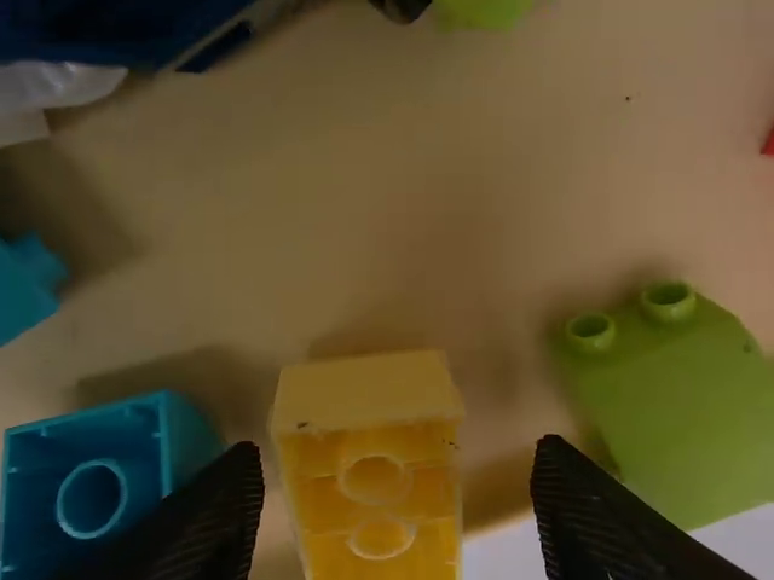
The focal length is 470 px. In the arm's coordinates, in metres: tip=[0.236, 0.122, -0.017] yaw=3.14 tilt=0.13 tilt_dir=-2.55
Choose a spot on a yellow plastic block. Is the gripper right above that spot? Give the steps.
Yellow plastic block: at (376, 482)
Going straight down, the gripper lands at: (399, 465)
Offset right in the picture ≈ -0.005 m
Offset up in the picture ≈ 0.002 m
Picture right, in the arm's axes = (cos(yaw), sin(yaw)) = (cos(3.14), sin(3.14)) = (-1.000, 0.002)
Picture up, in the arm's axes = (-sin(yaw), cos(yaw)) = (-0.002, -1.000)
Move = offset right · picture right + offset up · picture up = -0.005 · (-1.000, 0.002) + 0.002 · (-0.002, -1.000) = (0.005, -0.002) m
Target = tip + move = (0.236, 0.122) + (0.005, -0.002) = (0.241, 0.120) m
Length of the move = √(0.005² + (-0.002)²) = 0.005 m
Lined up (within 0.02 m)? 0.005 < 0.02, so yes
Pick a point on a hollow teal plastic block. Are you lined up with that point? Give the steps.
Hollow teal plastic block: at (91, 496)
Going straight down, the gripper lands at: (399, 465)
Offset right in the picture ≈ -0.055 m
Offset up in the picture ≈ 0.005 m, after correcting for the viewing angle (in raw pixels, the point is below the landing spot)
Picture right, in the arm's axes = (cos(yaw), sin(yaw)) = (cos(3.14), sin(3.14)) = (-1.000, 0.002)
Picture up, in the arm's axes = (-sin(yaw), cos(yaw)) = (-0.002, -1.000)
Move = offset right · picture right + offset up · picture up = -0.055 · (-1.000, 0.002) + 0.005 · (-0.002, -1.000) = (0.055, -0.005) m
Target = tip + move = (0.236, 0.122) + (0.055, -0.005) = (0.291, 0.117) m
Length of the move = √(0.055² + (-0.005)²) = 0.055 m
Lined up (within 0.02 m)? 0.055 ≥ 0.02, so no
